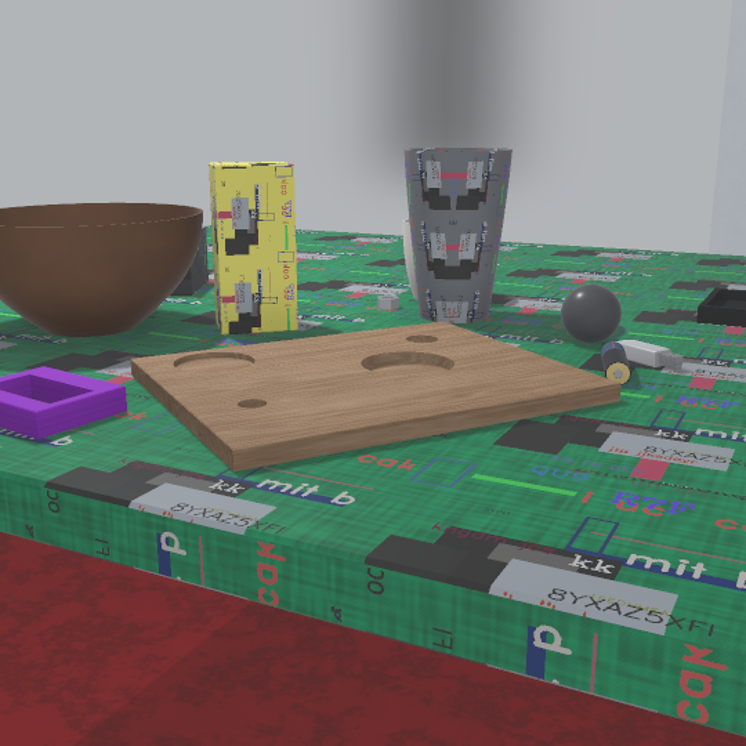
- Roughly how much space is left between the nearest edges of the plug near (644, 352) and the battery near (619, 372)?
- Approx. 1 cm
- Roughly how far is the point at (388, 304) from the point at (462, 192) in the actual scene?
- Approx. 12 cm
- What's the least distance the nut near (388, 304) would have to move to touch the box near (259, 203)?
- Approx. 8 cm
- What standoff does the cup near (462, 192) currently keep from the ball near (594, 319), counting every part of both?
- Approx. 7 cm
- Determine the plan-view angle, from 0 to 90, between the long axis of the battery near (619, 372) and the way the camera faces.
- Approx. 10°
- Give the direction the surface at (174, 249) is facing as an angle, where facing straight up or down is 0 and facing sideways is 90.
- Approx. 75°
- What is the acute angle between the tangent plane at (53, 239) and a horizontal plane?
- Approx. 86°
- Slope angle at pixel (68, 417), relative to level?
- Approx. 90°
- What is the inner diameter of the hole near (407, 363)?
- Approx. 5 cm
